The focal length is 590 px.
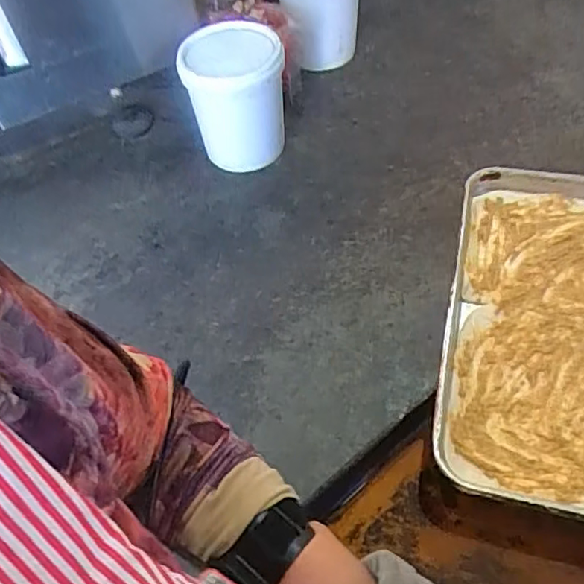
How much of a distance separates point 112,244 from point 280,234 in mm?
511

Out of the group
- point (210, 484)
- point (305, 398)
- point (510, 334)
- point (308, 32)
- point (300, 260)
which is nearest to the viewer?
point (210, 484)

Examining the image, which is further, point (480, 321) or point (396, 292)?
point (396, 292)

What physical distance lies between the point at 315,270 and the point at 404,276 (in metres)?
0.259

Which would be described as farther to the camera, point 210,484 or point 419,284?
point 419,284

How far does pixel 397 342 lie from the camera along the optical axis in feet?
5.052

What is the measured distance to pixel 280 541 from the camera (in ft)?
1.160

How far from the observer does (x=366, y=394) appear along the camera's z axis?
4.717 ft

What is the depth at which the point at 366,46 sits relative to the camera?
7.919 feet

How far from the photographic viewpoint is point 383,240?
172.5 centimetres

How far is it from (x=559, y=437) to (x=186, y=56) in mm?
1529

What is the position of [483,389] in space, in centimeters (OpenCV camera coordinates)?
(18.8, 9.5, 58.2)

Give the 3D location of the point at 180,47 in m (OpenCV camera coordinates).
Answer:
(-0.317, -0.697, 1.693)

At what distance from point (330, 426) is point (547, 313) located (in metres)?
0.890

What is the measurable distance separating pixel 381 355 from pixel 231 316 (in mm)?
413

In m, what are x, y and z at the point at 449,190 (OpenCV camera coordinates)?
(0.501, -0.323, 1.889)

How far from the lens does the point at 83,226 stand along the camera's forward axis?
1.814m

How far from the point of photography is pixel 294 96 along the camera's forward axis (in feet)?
7.490

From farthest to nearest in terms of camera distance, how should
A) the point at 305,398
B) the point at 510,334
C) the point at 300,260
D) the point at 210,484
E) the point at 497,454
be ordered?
the point at 300,260, the point at 305,398, the point at 510,334, the point at 497,454, the point at 210,484

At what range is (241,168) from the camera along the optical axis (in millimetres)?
1931

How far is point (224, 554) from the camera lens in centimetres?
34.7

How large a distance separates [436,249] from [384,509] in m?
1.233

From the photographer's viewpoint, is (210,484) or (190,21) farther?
(190,21)
